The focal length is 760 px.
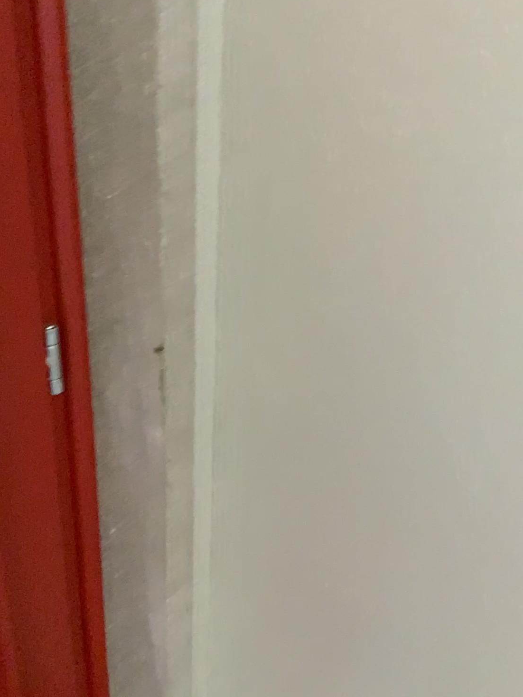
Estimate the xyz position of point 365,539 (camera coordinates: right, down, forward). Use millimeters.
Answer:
(147, 270, 1069)

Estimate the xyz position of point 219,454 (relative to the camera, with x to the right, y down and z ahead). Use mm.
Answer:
(-63, 160, 1152)

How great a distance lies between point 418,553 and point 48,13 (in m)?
0.79

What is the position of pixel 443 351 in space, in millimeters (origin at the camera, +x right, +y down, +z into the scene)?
(214, 3, 888)

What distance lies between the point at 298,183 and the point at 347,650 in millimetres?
719

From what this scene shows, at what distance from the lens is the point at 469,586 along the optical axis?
100 centimetres

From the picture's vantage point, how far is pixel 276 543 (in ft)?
3.82

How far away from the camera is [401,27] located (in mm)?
771

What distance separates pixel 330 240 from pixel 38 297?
0.35 meters

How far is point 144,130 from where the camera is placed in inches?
31.5

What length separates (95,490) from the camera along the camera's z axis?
1.06 metres

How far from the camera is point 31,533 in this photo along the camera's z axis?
0.96 meters

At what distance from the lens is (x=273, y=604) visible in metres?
1.22

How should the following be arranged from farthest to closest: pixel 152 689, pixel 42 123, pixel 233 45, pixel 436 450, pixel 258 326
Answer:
pixel 152 689 → pixel 258 326 → pixel 436 450 → pixel 233 45 → pixel 42 123

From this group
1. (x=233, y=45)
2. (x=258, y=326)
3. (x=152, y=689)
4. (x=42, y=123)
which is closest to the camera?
(x=42, y=123)

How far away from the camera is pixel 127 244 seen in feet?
2.84

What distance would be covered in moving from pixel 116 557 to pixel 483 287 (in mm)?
648

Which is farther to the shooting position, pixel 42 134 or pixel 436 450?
pixel 436 450

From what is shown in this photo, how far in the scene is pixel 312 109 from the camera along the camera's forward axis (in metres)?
0.86

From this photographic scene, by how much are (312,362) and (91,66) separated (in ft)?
1.46

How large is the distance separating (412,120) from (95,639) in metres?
0.91

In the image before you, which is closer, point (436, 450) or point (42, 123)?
point (42, 123)

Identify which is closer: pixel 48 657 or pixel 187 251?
pixel 187 251
